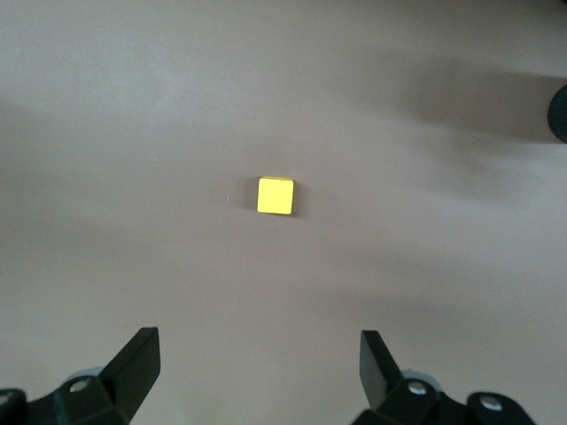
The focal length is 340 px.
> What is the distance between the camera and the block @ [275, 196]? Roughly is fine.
0.50 m
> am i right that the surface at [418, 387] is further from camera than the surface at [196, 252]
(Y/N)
N
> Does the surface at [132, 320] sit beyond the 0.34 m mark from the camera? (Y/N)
Y
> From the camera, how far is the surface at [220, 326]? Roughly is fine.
0.59 m
